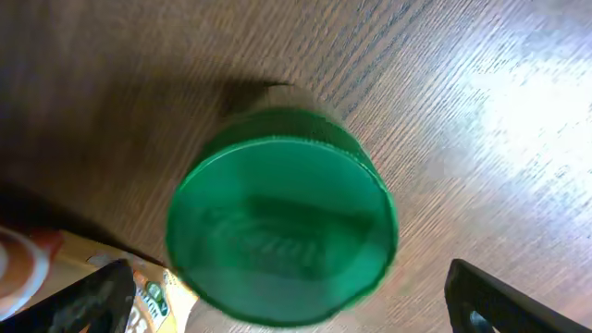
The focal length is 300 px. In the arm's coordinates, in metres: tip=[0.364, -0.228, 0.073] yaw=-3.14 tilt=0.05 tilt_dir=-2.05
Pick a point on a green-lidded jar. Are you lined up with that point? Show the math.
Green-lidded jar: at (281, 217)
Going straight down, the gripper lands at: (292, 275)
Offset right in the image ≈ -0.003 m
Offset up in the image ≈ 0.024 m
Image right, in the arm's axes = (cos(yaw), sin(yaw)) = (cos(-3.14), sin(-3.14)) = (-1.000, -0.002)
Image up, in the arm's axes = (-sin(yaw), cos(yaw)) = (0.002, -1.000)
Move = offset right · image right + offset up · image up = -0.003 · (-1.000, -0.002) + 0.024 · (0.002, -1.000) = (0.003, -0.024) m
New position = tip + move = (0.364, -0.228) + (0.003, -0.024) = (0.367, -0.252) m
Length of the move = √(0.003² + (-0.024)²) = 0.024 m
Lined up (within 0.02 m)? 0.024 ≥ 0.02, so no
